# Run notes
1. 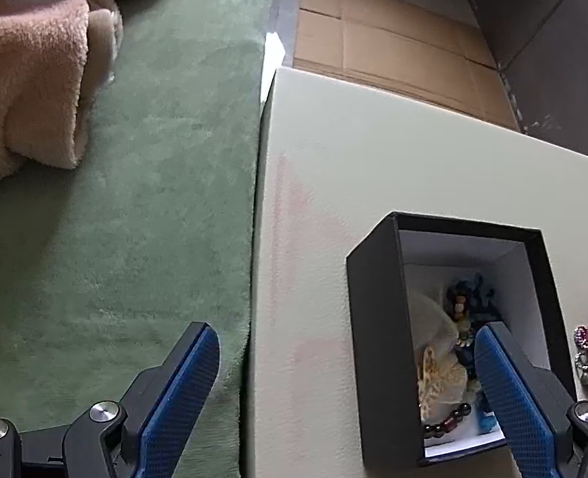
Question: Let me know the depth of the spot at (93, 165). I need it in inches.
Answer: 8.6 inches

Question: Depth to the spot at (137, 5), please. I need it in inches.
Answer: 11.1 inches

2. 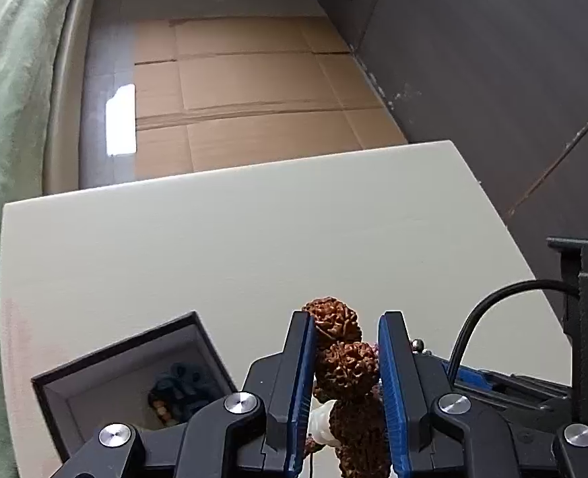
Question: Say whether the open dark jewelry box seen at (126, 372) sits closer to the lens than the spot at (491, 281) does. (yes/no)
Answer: yes

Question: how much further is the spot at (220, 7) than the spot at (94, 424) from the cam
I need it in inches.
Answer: 40.8 inches

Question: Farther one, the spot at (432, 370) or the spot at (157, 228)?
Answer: the spot at (157, 228)

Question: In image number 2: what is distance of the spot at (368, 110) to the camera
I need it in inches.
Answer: 43.0 inches

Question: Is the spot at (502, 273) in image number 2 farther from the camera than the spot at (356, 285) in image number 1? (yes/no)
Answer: yes

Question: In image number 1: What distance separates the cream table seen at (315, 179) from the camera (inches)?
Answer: 10.0 inches

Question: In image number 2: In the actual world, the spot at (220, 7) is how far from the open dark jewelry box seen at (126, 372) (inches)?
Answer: 53.1 inches

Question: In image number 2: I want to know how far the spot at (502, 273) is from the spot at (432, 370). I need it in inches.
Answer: 11.1 inches

